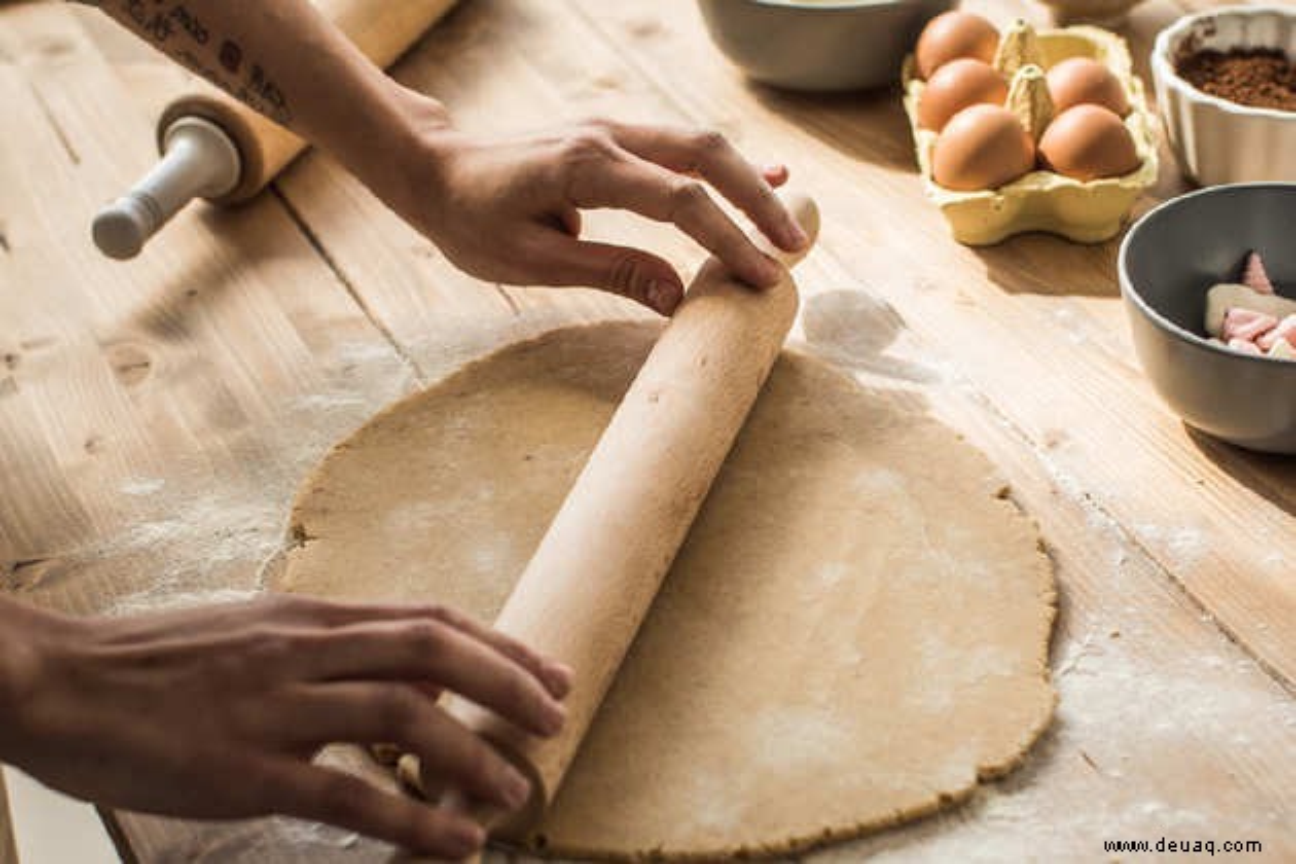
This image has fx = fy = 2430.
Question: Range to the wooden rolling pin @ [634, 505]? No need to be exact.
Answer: 0.92 m

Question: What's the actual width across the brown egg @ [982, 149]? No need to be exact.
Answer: 0.05 m

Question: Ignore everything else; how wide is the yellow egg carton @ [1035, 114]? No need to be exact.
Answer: 0.12 m

